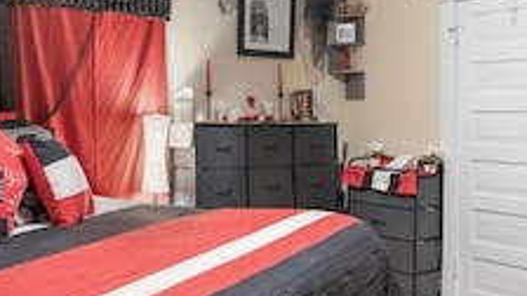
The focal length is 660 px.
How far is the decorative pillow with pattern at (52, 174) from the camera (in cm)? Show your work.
Edge pixels: (35, 134), (74, 225)
True span ≈ 38.0 cm
Span in the image = √((74 − 35)² + (225 − 134)²) = 99 px
Distance from the camera = focal length × true span / span in the image = 660 × 38.0 / 99 = 253.3 cm
